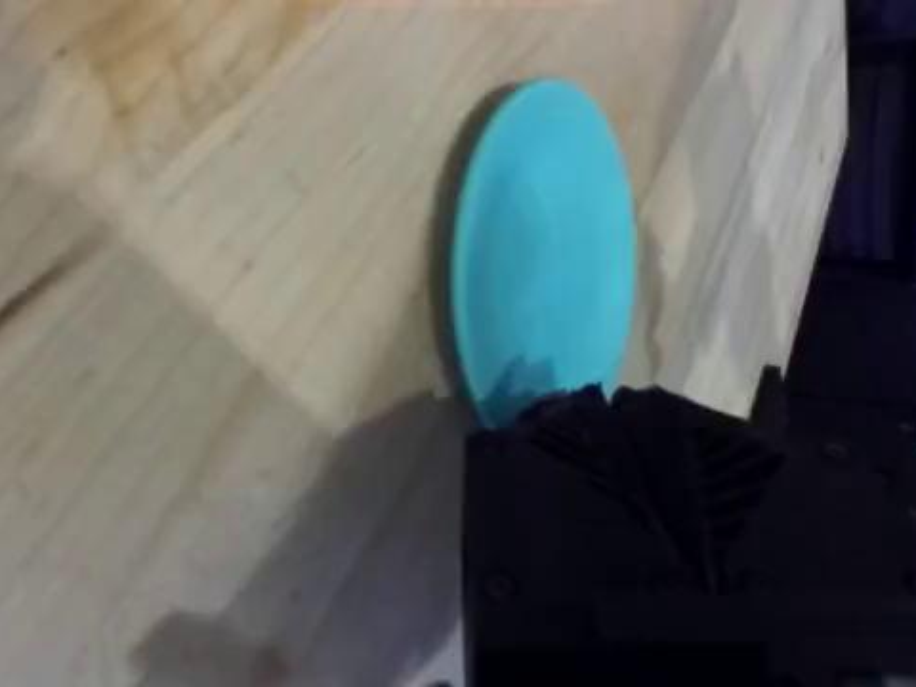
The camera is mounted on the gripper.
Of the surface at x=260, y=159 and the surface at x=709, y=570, the surface at x=260, y=159 is lower.
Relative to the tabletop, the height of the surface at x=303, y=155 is 0.0cm.
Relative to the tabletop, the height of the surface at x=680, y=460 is 6.8cm.
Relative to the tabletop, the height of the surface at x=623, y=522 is 6.6cm.
